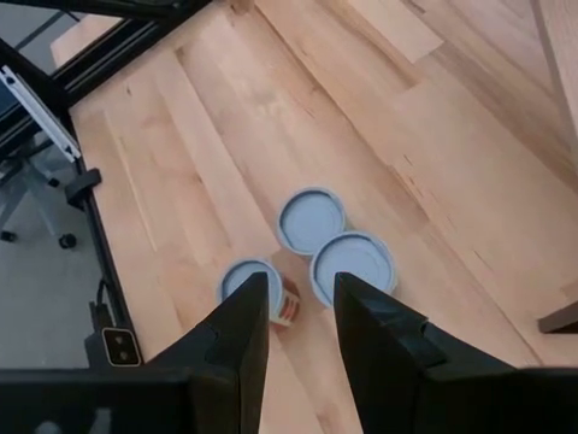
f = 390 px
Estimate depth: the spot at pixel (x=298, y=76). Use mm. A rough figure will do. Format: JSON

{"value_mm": 491}

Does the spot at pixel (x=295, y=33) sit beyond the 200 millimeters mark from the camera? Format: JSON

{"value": true}

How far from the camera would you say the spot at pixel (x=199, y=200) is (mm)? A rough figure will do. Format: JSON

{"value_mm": 473}

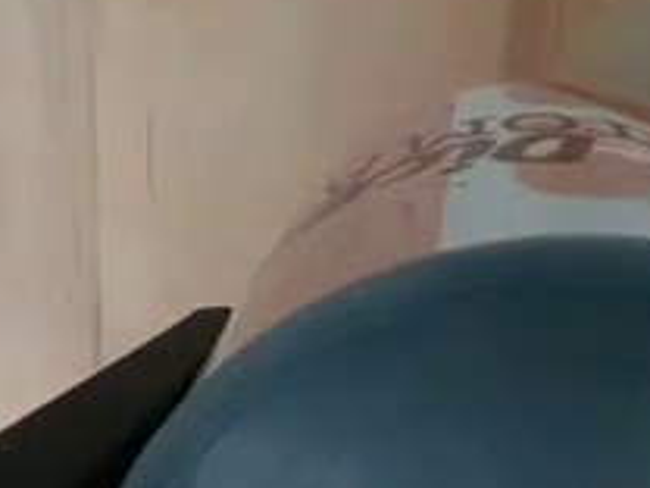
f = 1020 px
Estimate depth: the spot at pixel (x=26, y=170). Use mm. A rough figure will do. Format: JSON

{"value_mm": 288}

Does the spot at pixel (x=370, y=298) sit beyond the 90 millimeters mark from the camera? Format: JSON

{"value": false}

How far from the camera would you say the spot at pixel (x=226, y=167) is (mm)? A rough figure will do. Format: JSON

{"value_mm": 291}

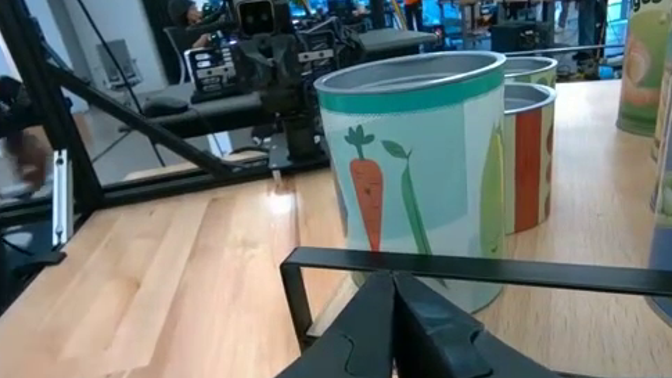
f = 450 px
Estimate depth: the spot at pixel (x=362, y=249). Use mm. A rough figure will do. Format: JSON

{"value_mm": 166}

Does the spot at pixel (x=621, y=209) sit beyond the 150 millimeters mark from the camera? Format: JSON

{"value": true}

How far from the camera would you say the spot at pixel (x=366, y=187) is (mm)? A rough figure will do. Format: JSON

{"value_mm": 150}

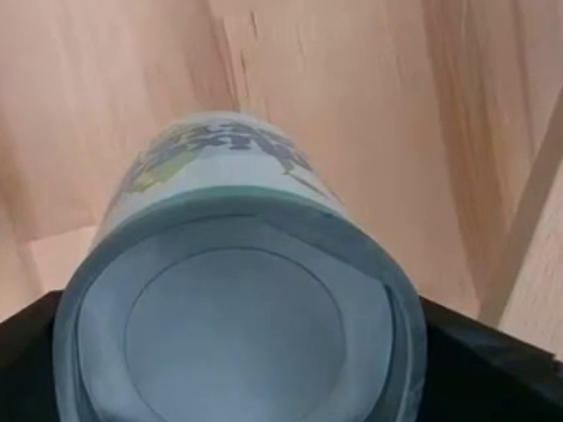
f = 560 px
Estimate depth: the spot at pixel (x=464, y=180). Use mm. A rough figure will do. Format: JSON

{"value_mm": 343}

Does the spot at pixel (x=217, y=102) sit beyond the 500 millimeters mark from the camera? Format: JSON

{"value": false}

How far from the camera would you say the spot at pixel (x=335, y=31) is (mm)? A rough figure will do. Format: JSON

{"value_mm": 314}

